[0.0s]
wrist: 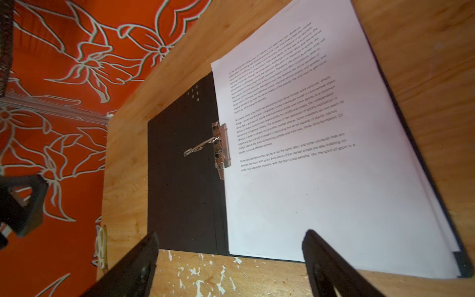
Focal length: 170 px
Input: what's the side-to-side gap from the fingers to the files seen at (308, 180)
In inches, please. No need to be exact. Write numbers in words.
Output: right: four inches
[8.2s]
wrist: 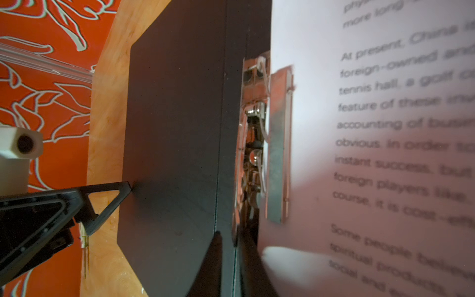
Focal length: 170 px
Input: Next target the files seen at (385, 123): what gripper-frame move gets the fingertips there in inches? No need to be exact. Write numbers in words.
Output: right: two inches, then up: three inches, then back: zero inches
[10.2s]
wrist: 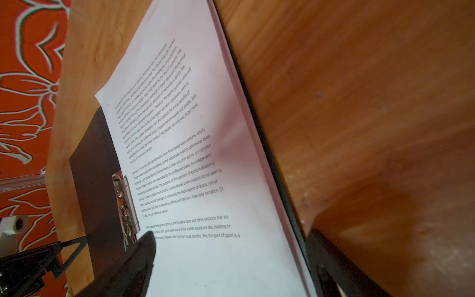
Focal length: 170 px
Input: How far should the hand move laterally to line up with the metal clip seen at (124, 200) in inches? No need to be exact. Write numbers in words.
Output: left: six inches
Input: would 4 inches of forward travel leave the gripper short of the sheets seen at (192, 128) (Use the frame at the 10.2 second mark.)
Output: nope
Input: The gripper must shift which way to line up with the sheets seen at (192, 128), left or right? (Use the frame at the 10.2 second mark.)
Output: left
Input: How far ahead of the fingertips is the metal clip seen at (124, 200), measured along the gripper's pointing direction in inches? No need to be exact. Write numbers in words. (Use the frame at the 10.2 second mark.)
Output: five inches
